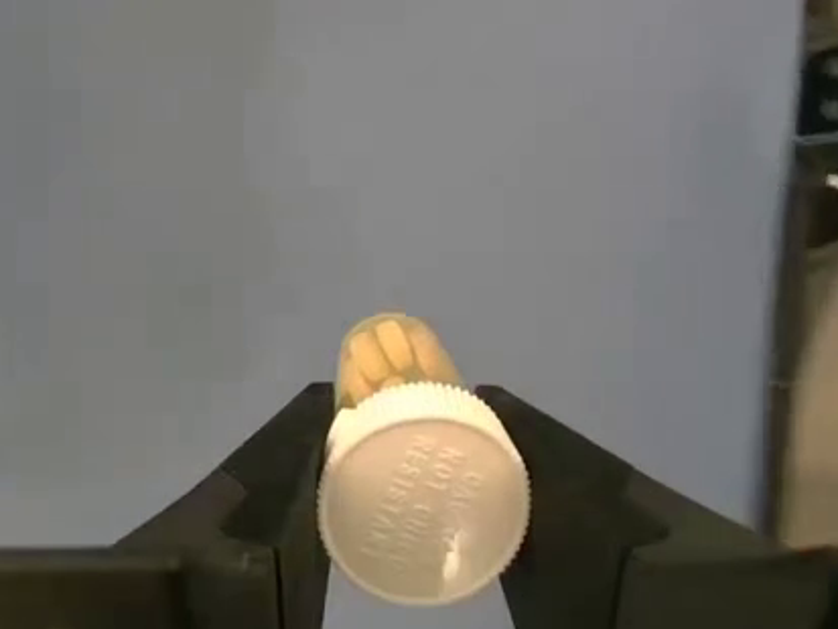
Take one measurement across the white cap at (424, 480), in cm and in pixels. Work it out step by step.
Actual span ≈ 2.6 cm
Edges: (424, 382), (424, 603)
Span in the image = 603 − 382 = 221 px
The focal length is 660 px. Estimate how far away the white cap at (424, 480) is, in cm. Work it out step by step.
Distance from the camera = focal length × actual span ÷ span in the image = 660 × 2.6 ÷ 221 = 7.8 cm
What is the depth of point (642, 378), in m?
0.324
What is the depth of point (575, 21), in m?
0.300
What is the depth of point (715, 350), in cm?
32.5
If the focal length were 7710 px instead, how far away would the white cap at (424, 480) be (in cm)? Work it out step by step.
Distance from the camera = focal length × actual span ÷ span in the image = 7710 × 2.6 ÷ 221 = 90.7 cm
